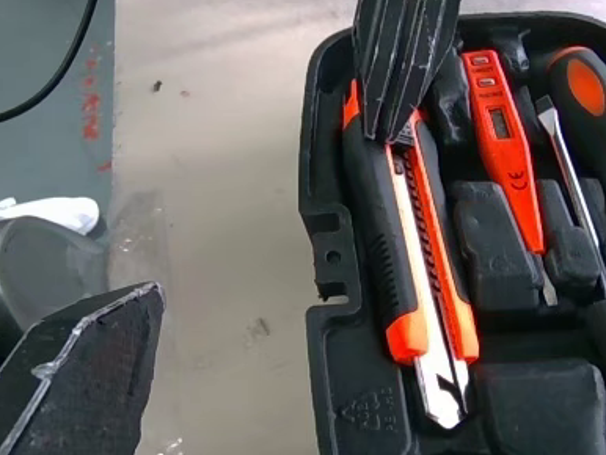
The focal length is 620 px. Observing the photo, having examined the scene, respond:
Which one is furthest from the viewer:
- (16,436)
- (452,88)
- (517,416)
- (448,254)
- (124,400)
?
(452,88)

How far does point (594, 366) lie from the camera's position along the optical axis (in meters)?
0.17

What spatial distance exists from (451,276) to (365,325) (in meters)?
0.03

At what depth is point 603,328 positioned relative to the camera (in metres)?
0.18

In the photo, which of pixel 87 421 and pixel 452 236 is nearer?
pixel 87 421

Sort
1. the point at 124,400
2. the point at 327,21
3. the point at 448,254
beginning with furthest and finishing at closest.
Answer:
the point at 327,21 > the point at 448,254 > the point at 124,400

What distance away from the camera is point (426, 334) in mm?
180

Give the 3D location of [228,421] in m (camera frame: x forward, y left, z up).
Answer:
(0.193, 0.023, -0.060)

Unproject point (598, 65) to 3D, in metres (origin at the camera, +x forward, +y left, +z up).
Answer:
(0.235, -0.116, 0.064)

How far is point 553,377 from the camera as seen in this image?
0.565 ft

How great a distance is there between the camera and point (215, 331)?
21.2cm

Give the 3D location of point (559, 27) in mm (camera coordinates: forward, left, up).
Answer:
(254, -108, 84)

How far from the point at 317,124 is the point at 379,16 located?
0.04 meters

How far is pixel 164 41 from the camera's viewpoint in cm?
31.0

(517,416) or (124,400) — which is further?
(517,416)

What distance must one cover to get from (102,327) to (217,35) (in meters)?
0.25

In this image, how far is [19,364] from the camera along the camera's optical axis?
0.227 ft

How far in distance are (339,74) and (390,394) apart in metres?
0.14

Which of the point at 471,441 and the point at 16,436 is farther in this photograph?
the point at 471,441

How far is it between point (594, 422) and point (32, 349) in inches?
5.77

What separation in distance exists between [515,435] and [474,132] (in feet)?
0.38

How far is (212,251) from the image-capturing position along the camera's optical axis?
232mm

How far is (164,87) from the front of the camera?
29.0 cm
